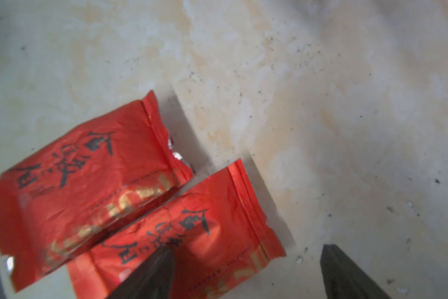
My fingers need to get to the angled red packet at <110, 171>. Left or right, up or down, forward or back, by how much each, in cm?
6.9 to the left, then 3.5 up, then 1.3 forward
